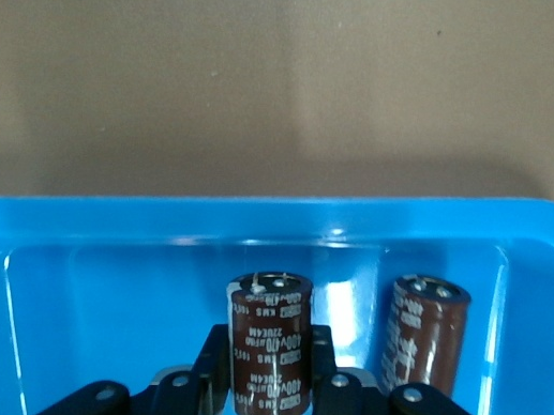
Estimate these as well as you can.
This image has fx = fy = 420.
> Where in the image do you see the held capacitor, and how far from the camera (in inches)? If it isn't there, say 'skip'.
(269, 347), 5.3 inches
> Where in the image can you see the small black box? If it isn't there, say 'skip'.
skip
